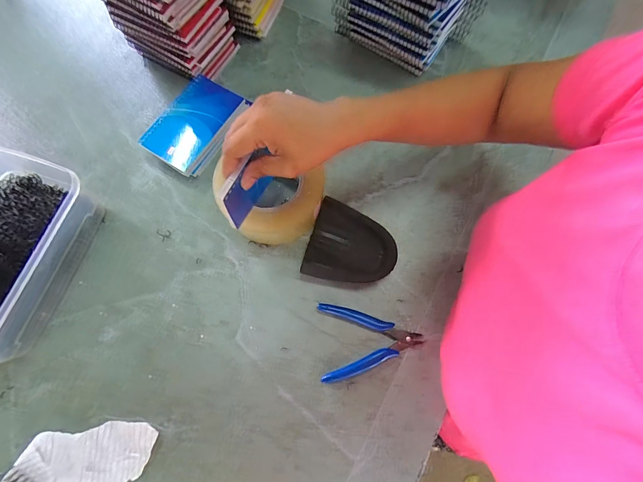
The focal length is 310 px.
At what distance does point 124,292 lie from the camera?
1.246 feet

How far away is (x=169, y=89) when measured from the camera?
18.40 inches

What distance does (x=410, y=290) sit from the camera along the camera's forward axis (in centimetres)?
38.1

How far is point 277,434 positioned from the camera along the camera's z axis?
33.6 centimetres

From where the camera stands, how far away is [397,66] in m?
0.468

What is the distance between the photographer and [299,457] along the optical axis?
331 millimetres

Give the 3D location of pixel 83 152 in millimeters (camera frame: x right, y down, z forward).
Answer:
(-342, -127, 443)

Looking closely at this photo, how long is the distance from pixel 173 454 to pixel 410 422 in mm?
258

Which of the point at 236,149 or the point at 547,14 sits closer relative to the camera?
the point at 236,149

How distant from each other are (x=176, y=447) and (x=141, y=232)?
10.10 inches

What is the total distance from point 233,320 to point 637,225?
35.9 cm

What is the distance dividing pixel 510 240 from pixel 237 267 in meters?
0.293

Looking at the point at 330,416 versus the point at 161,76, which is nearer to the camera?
the point at 330,416

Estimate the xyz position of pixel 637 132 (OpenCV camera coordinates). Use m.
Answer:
(0.199, -0.069, 0.194)

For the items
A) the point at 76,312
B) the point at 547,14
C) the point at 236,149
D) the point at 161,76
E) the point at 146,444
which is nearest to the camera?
the point at 236,149

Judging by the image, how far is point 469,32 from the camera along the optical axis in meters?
0.474

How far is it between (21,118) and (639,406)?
72.0 cm

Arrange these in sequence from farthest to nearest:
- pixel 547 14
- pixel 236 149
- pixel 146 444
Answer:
pixel 547 14
pixel 146 444
pixel 236 149

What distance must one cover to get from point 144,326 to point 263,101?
0.976 feet

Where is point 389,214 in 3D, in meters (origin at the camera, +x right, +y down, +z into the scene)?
(0.090, -0.036, 0.406)

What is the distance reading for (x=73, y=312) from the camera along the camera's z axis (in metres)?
0.375

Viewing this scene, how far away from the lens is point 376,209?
0.408 metres

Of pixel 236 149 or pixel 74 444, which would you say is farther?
pixel 74 444
